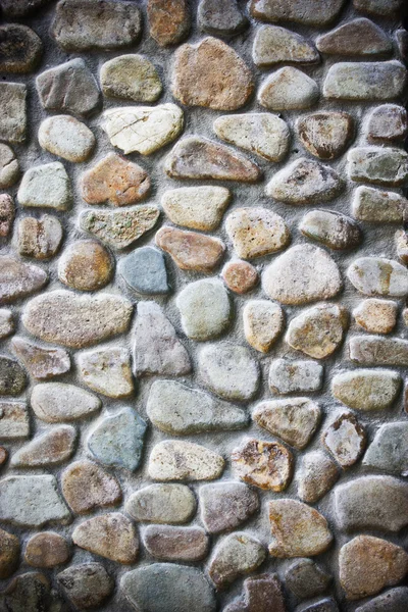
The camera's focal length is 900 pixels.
* **the small stone at <142, 126> width, estimated:** 0.19 metres
* **the stone at <77, 317> length:** 0.26 metres
